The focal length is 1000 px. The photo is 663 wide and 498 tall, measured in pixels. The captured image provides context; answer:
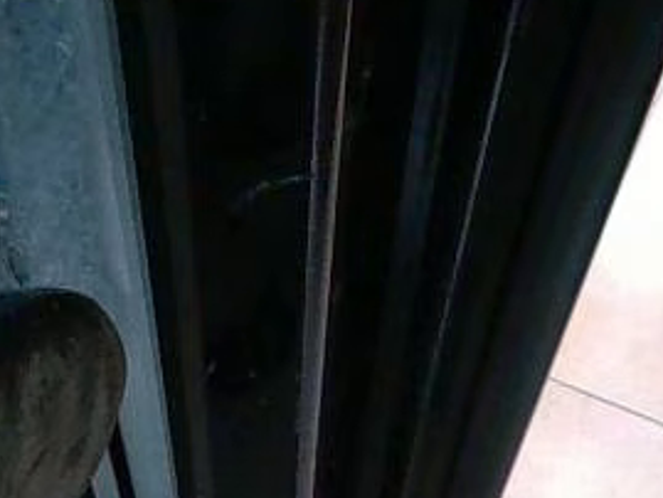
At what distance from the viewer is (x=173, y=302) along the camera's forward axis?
183mm

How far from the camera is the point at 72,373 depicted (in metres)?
0.09

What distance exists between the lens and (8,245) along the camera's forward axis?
144mm

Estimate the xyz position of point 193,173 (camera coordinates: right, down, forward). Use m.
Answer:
(-0.021, -0.011, 0.157)

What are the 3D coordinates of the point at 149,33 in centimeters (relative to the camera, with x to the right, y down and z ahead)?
(-2.4, -2.8, 13.5)

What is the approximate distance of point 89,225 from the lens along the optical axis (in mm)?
144

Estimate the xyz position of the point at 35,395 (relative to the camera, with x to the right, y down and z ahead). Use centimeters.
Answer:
(-2.5, 1.2, 8.4)

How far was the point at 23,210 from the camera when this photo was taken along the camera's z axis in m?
0.14

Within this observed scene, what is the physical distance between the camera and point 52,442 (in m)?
0.09

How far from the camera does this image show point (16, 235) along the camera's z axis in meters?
0.14

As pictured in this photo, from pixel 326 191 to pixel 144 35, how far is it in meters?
0.04

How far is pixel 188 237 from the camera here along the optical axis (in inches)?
6.62

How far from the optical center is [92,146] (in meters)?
0.14
